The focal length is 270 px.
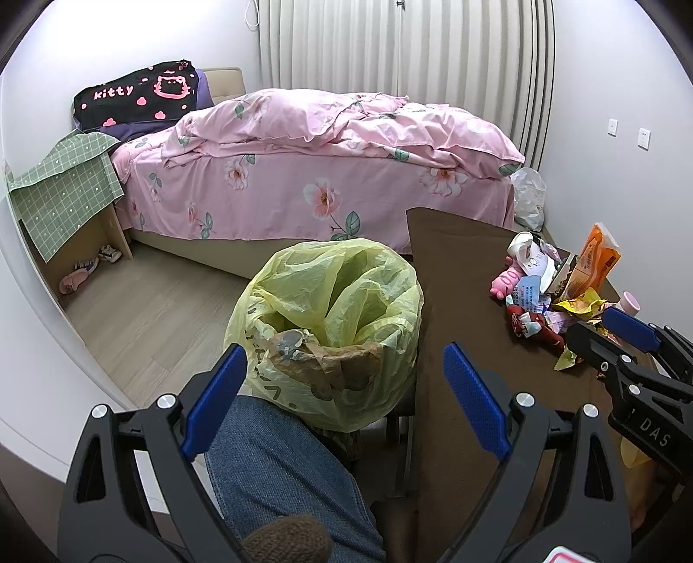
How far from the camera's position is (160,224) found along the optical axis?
104.4cm

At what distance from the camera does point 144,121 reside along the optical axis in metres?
1.110

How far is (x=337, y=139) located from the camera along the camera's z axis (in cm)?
59.9

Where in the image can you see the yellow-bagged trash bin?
(333, 329)

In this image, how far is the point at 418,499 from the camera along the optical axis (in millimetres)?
149

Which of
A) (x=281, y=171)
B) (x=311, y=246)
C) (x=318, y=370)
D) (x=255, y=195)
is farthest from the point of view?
(x=255, y=195)

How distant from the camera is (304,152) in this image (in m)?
0.630

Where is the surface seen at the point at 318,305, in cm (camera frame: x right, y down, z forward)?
(-3.3, 3.9, 35.6)

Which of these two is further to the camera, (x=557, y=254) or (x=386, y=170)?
(x=386, y=170)

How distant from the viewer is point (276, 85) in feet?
6.937

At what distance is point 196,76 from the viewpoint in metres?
1.369

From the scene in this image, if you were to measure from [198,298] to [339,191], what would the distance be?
759mm

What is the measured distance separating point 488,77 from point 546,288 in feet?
7.207

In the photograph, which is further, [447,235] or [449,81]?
[449,81]

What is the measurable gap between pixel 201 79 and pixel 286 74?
3.012 ft

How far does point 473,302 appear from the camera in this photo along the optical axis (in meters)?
0.304

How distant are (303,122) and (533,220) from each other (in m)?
1.773

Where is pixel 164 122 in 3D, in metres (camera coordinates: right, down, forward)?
(-1.186, -1.020, 1.246)
